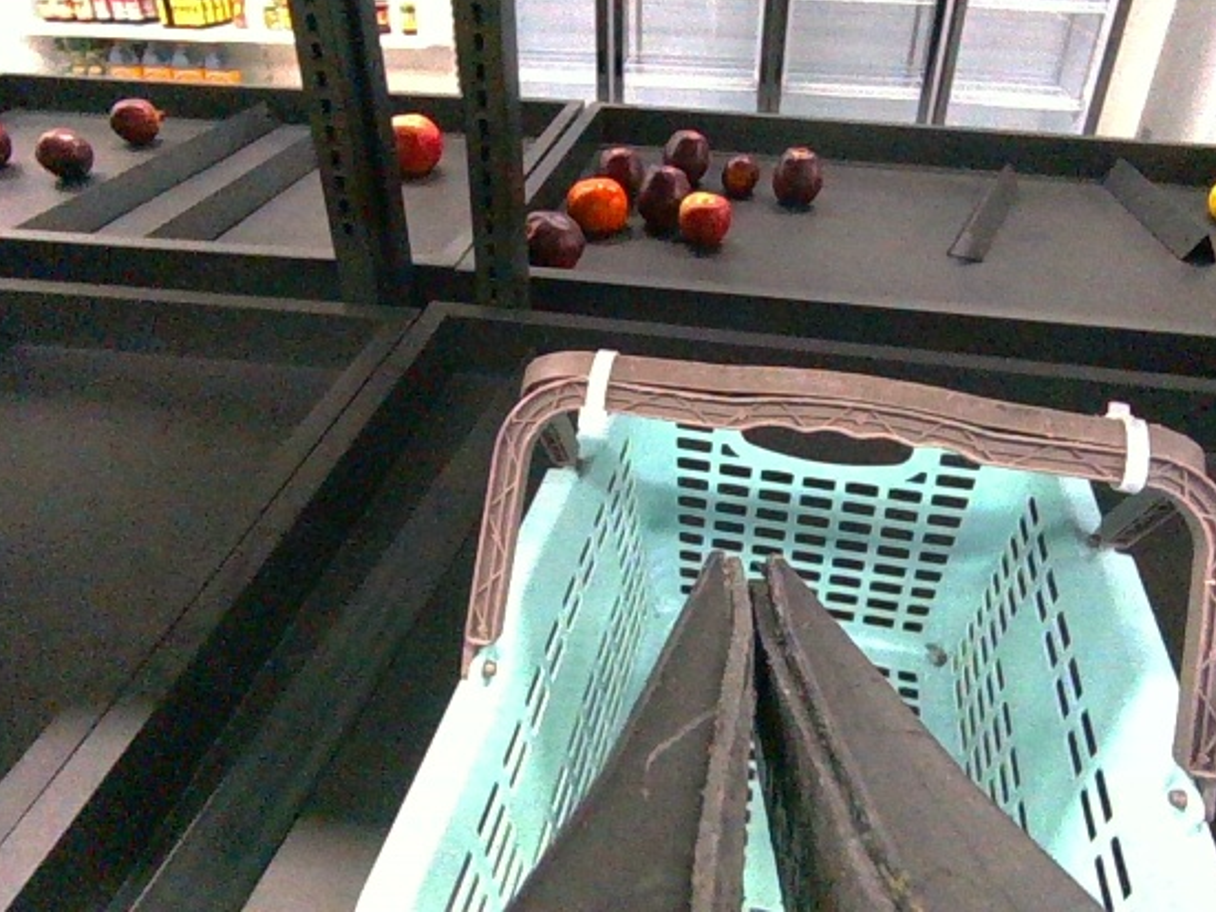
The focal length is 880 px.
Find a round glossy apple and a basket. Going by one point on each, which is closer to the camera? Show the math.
Round glossy apple: at (705, 215), depth ≈ 121.0 cm
Basket: at (961, 559), depth ≈ 57.2 cm
Comparison: 57.2 < 121.0
Closer: basket
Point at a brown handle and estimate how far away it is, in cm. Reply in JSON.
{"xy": [691, 394], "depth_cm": 35.0}
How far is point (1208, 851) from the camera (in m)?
0.307
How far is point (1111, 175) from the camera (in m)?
1.489
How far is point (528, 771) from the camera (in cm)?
39.4
